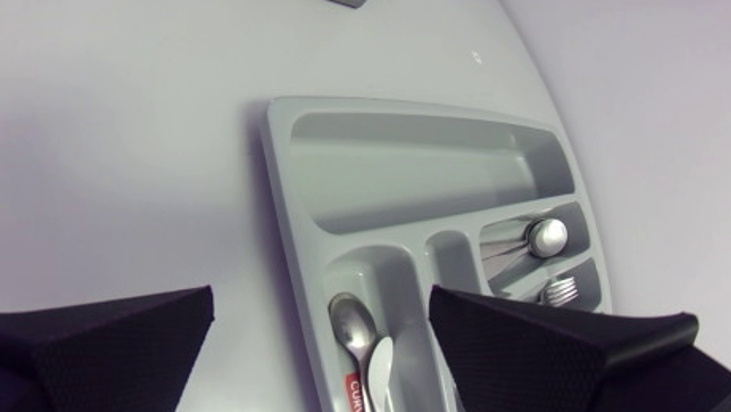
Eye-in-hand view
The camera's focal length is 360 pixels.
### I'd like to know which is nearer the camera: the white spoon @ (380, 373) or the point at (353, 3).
The white spoon @ (380, 373)

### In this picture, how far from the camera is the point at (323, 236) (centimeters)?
About 18.0cm

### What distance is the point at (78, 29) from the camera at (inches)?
About 6.1in

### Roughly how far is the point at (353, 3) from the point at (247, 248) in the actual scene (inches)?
About 10.3in

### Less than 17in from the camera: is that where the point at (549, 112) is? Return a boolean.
False

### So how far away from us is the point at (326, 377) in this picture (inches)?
About 6.3in

